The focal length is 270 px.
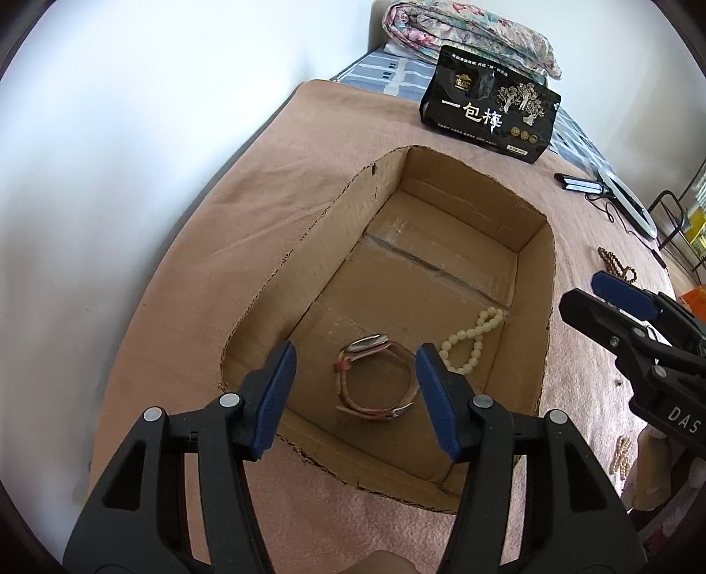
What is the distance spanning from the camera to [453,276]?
0.233m

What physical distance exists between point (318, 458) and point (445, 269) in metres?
0.186

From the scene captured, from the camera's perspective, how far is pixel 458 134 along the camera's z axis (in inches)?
15.14

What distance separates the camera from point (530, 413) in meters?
0.124

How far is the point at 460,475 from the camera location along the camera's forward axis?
0.462 feet

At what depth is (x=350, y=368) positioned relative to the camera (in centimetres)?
18.1

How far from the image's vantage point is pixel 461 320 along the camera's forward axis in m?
0.212

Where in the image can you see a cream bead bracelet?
[472,340]

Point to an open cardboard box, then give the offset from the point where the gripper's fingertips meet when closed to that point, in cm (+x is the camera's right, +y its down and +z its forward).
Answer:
(536, 283), offset (15.7, -3.1, 6.5)

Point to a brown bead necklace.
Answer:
[618,265]

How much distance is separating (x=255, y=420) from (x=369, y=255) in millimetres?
184

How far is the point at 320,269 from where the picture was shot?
200 mm

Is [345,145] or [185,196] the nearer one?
[185,196]

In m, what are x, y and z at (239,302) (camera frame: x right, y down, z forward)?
(-0.092, 0.019, 0.204)

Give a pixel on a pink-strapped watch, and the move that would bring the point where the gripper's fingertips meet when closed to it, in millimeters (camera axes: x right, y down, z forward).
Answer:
[375, 380], offset (15, 36, 50)

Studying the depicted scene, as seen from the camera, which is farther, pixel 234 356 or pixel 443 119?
pixel 443 119

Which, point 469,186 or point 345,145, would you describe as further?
point 345,145

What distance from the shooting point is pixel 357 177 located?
0.661 feet

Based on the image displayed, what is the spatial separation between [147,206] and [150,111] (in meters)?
0.093

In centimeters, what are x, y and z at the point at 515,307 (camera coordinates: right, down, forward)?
(14.5, 2.6, 21.4)

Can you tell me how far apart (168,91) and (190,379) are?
257mm

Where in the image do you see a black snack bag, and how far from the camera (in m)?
(490,111), 0.339 m
